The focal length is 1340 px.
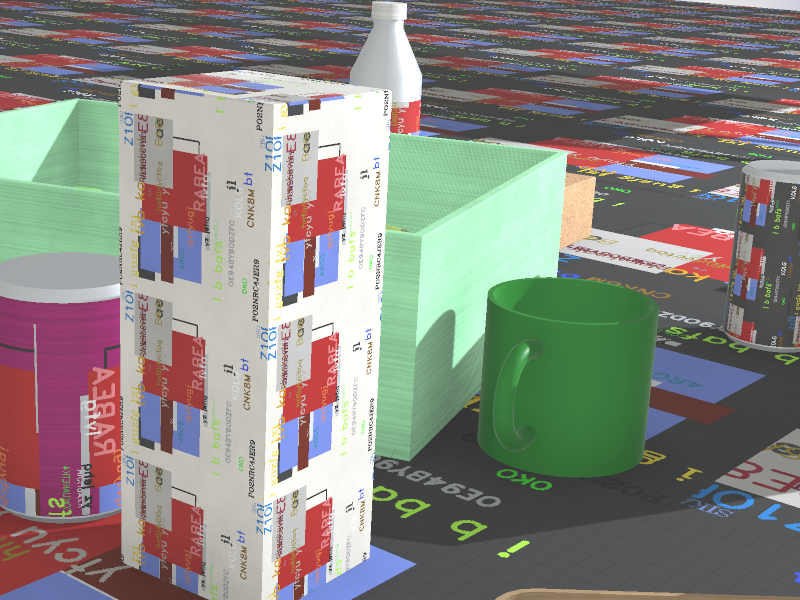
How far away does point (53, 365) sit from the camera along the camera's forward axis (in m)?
0.584

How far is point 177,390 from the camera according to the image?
21.01 inches

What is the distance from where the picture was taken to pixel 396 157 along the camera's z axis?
3.209 feet

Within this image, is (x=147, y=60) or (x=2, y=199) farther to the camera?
(x=147, y=60)

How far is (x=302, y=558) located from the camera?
547 millimetres

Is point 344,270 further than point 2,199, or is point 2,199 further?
point 2,199

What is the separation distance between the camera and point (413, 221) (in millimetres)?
985

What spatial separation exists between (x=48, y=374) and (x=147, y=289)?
8.3 centimetres

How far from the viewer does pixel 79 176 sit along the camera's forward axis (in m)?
1.078

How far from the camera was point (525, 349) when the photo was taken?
0.659 m

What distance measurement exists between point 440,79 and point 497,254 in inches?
63.15

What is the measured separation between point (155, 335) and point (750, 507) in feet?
1.026

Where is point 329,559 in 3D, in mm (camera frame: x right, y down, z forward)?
(-30, 109, 564)

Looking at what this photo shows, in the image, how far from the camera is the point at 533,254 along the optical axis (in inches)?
34.93

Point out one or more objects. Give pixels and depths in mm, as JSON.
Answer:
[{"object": "mug", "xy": [566, 376], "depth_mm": 675}]

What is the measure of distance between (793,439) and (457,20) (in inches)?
123.40

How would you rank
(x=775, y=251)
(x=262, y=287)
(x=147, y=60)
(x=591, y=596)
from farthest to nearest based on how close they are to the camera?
(x=147, y=60)
(x=775, y=251)
(x=591, y=596)
(x=262, y=287)

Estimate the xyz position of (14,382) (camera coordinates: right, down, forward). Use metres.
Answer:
(-0.169, 0.036, 0.590)
